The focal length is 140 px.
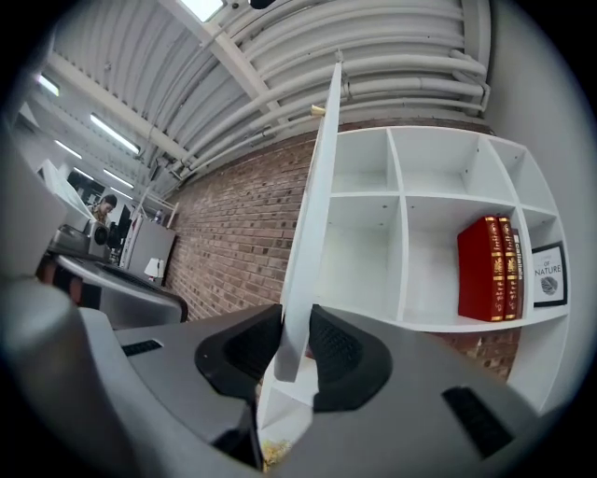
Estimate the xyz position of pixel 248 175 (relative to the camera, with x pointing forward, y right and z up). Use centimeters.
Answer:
(124.7, -48.2, 58.9)

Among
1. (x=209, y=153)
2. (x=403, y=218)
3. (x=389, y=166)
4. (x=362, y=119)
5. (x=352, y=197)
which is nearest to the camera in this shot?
(x=403, y=218)

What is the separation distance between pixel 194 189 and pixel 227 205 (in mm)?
1418

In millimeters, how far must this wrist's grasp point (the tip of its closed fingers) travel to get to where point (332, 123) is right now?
190

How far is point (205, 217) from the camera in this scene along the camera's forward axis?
4.558 ft

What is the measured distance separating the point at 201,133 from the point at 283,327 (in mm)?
2616

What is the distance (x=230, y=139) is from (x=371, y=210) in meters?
1.59

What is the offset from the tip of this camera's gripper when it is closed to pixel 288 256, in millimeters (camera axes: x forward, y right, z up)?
(654, -48, -51)

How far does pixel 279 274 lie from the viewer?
748mm

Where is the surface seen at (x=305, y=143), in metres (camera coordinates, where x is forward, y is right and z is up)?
(1.051, 0.056, 0.788)

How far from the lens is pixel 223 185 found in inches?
57.00

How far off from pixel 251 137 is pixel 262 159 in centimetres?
27.6

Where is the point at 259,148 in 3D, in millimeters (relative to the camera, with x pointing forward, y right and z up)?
(1371, -429, 972)

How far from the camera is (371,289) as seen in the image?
0.44 metres

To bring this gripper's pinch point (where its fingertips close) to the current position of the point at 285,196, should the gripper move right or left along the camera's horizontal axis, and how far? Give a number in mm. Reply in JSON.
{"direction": "left", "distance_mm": 80}

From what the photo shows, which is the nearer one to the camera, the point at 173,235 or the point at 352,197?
the point at 352,197

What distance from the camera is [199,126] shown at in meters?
1.44

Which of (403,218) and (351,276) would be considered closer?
(403,218)

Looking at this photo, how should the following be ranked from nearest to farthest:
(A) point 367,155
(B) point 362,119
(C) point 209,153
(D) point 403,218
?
(D) point 403,218, (A) point 367,155, (B) point 362,119, (C) point 209,153

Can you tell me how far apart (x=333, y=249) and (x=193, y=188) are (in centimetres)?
263.6

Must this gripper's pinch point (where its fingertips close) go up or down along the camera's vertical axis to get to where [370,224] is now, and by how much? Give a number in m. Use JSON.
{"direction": "up", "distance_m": 0.100}

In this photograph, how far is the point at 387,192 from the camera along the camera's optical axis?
0.32 meters

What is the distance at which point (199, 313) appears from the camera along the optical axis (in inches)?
37.98

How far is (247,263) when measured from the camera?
2.881 feet

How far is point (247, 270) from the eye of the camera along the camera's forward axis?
861 millimetres

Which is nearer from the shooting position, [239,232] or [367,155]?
[367,155]

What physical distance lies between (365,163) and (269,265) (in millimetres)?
732
